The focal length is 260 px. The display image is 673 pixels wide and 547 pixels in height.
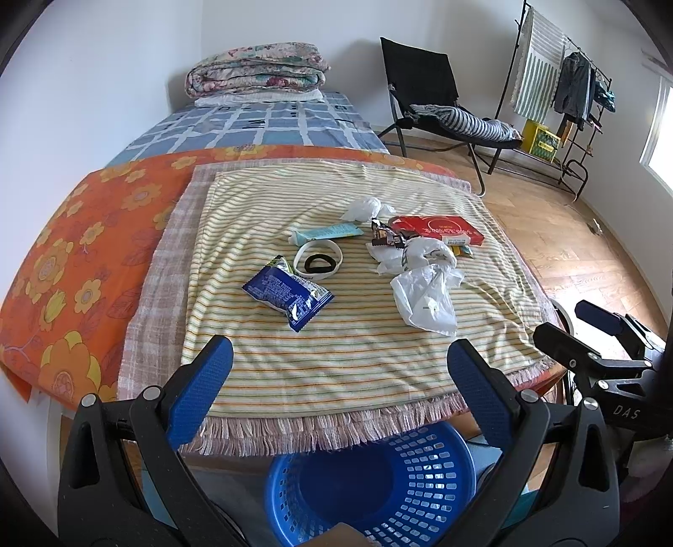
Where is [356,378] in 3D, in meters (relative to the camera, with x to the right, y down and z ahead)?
(0.020, 0.114, 0.245)

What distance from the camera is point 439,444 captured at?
0.905ft

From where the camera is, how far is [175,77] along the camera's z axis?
92.7 centimetres

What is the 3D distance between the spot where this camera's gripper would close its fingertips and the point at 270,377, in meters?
0.14

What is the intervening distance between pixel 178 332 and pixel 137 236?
23.2 cm

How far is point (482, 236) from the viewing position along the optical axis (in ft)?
1.26

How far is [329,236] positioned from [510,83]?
216.9cm

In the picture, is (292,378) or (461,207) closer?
(292,378)

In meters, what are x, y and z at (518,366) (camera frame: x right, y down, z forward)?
(0.246, 0.136, 0.269)

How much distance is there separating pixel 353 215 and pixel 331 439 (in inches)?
11.98

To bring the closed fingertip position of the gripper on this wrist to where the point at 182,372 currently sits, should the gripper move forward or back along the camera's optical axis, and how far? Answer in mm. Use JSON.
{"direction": "back", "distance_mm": 54}

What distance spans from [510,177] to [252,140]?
1.94 metres

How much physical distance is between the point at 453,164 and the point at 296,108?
112.2 centimetres

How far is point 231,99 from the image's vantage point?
1.06m

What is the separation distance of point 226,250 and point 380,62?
71.92 inches

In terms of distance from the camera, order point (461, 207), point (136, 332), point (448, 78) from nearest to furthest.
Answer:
point (136, 332)
point (461, 207)
point (448, 78)

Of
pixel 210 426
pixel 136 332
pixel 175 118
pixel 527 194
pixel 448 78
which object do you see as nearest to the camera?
pixel 210 426

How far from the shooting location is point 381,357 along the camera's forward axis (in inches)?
10.45

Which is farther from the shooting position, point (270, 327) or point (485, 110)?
point (485, 110)

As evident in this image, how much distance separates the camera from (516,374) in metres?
0.27

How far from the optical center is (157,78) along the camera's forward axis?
77.5 centimetres

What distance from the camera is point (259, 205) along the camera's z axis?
40.4 centimetres

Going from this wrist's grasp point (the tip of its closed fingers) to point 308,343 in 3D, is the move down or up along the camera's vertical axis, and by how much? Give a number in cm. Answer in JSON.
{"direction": "down", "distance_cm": 4.7}

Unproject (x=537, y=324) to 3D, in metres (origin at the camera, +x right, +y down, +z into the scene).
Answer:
(0.328, 0.096, 0.324)

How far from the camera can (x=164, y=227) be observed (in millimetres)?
364

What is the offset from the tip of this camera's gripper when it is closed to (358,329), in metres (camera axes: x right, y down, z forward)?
(0.024, 0.036, 0.152)

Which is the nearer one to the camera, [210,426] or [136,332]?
[210,426]
